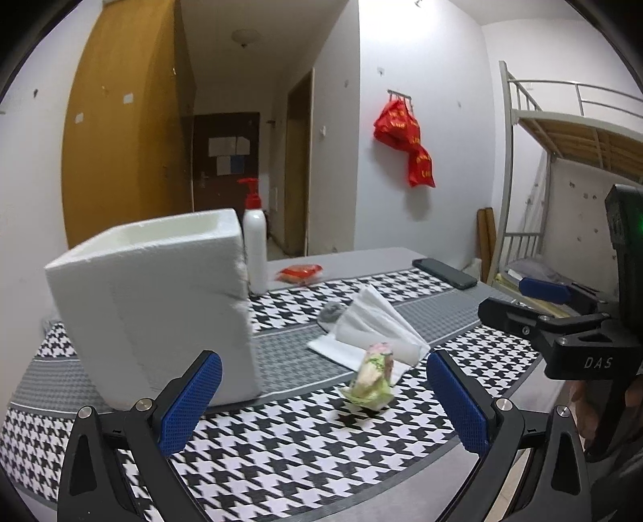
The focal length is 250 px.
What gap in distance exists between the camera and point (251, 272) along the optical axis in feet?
1.352

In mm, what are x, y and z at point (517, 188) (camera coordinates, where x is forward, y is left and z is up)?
(1662, -1808, 848)

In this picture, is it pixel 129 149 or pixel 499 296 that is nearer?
pixel 499 296

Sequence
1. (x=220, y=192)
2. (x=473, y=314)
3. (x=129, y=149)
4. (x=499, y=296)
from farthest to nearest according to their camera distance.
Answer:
(x=220, y=192) > (x=129, y=149) > (x=499, y=296) > (x=473, y=314)

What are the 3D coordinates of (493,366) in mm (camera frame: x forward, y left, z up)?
(251, -220, -113)

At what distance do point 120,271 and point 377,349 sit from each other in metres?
0.236

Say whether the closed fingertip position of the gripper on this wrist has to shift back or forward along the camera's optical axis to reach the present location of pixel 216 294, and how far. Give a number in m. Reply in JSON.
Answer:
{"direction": "forward", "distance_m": 0.034}

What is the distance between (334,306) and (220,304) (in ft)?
0.652

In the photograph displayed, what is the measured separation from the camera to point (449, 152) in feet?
5.161

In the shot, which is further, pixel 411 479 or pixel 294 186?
pixel 294 186

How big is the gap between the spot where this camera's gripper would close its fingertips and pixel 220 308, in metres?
0.086

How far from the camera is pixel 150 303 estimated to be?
14.6 centimetres

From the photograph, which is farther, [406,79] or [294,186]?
[294,186]

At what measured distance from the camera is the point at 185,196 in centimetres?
269.5

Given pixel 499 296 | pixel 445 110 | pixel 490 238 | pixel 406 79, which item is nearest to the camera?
pixel 499 296

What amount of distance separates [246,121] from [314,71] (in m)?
1.917

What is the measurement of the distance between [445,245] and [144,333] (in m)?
2.110

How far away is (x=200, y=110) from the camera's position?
274.6cm

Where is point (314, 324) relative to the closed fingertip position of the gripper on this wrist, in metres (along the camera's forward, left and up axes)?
(0.220, 0.013, -0.030)

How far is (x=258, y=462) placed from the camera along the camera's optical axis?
0.155 meters

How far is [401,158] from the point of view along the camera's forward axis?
1.439 m

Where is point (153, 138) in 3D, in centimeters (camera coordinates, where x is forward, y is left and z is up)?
(116.0, 113.5, 94.4)

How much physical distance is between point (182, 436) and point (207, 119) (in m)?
4.100

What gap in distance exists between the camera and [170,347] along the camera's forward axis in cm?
16.3

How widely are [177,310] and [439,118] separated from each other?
79.91 inches

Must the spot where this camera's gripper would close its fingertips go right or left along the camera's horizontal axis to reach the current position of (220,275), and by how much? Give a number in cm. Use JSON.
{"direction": "left", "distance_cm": 7.1}

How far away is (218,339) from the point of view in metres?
0.178
